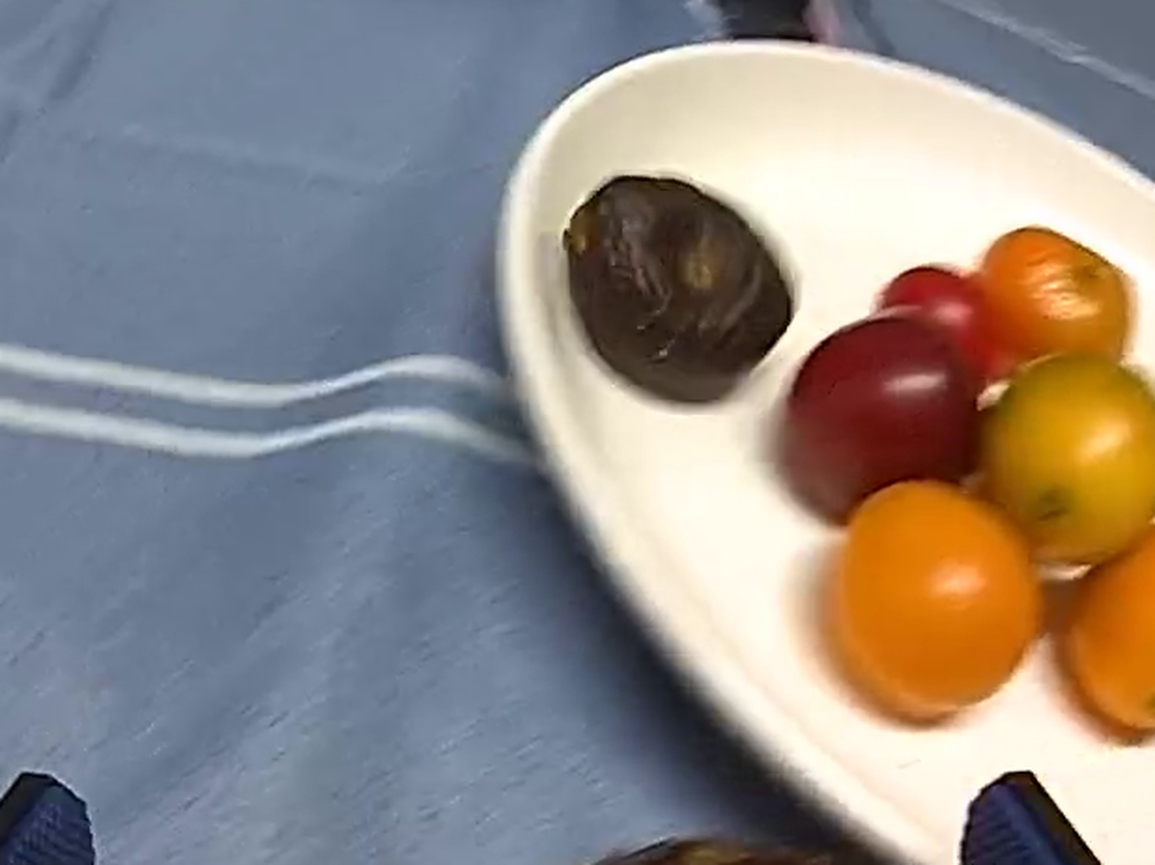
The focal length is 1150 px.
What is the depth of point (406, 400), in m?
0.212
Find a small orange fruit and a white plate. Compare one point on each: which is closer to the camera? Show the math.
Small orange fruit: at (929, 576), depth: about 17.1 cm
White plate: at (868, 172), depth: about 29.1 cm
Depths: 17.1 < 29.1
Closer: small orange fruit
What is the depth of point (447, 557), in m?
0.192
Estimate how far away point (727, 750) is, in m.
0.181
